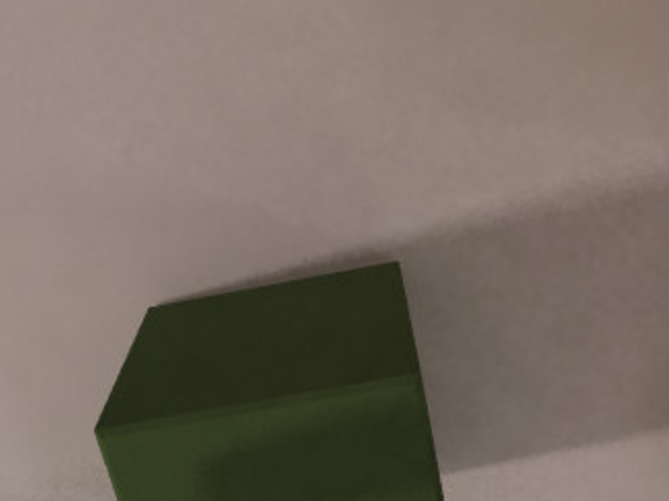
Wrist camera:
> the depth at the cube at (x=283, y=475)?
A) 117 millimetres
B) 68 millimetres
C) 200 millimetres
A)
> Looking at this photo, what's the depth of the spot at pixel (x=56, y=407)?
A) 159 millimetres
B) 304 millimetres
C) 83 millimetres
A)
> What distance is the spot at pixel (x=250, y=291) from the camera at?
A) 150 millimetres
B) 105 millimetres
A)
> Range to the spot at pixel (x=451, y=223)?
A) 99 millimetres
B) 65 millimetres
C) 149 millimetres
C)
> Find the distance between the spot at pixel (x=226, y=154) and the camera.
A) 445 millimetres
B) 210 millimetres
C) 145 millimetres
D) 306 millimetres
C)
